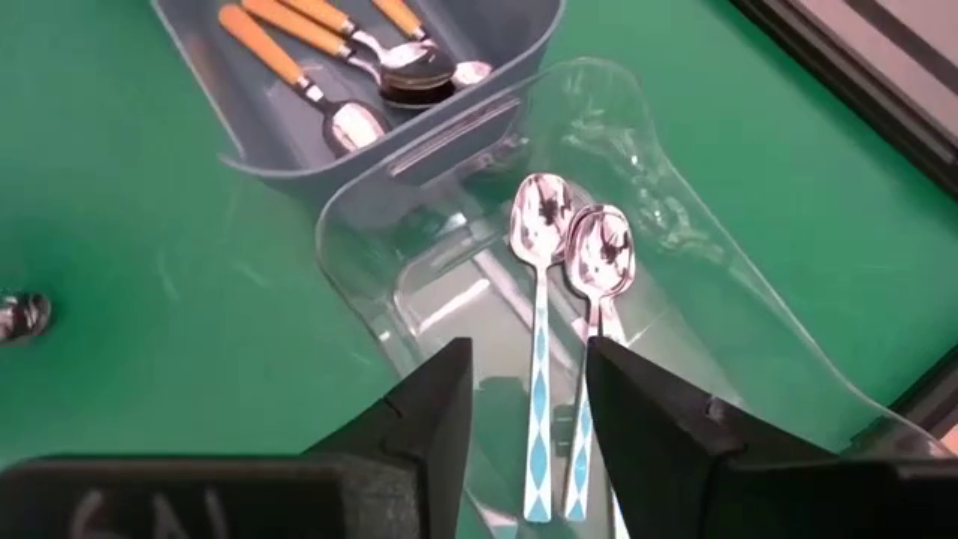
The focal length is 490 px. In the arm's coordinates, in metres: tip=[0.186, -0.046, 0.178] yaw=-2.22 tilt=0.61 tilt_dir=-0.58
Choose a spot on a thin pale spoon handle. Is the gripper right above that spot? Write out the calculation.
Thin pale spoon handle: pixel (580, 461)
Where the gripper would land: (512, 379)
Gap right in the image ≈ 0.037 m
Gap up in the image ≈ -0.046 m
Image right, in the arm's axes = (cos(yaw), sin(yaw)) = (cos(-2.22), sin(-2.22)) = (-0.605, -0.797)
Image up, in the arm's axes = (-sin(yaw), cos(yaw)) = (0.797, -0.605)
Move = gap right · image right + gap up · image up = 0.037 · (-0.605, -0.797) + (-0.046) · (0.797, -0.605) = (-0.059, -0.002) m
Goal = tip + move = (0.186, -0.046) + (-0.059, -0.002) = (0.127, -0.048) m
Distance to move = √((-0.059)² + (-0.002)²) = 0.059 m
Lined up (within 0.02 m)? 0.059 ≥ 0.02, so no
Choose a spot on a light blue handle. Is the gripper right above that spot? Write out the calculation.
Light blue handle: pixel (536, 500)
Where the gripper would land: (512, 379)
Gap right in the image ≈ 0.012 m
Gap up in the image ≈ -0.066 m
Image right, in the arm's axes = (cos(yaw), sin(yaw)) = (cos(-2.22), sin(-2.22)) = (-0.605, -0.797)
Image up, in the arm's axes = (-sin(yaw), cos(yaw)) = (0.797, -0.605)
Move = gap right · image right + gap up · image up = 0.012 · (-0.605, -0.797) + (-0.066) · (0.797, -0.605) = (-0.060, 0.030) m
Goal = tip + move = (0.186, -0.046) + (-0.060, 0.030) = (0.126, -0.016) m
Distance to move = √((-0.060)² + 0.030²) = 0.067 m
Lined up (within 0.02 m)? 0.067 ≥ 0.02, so no
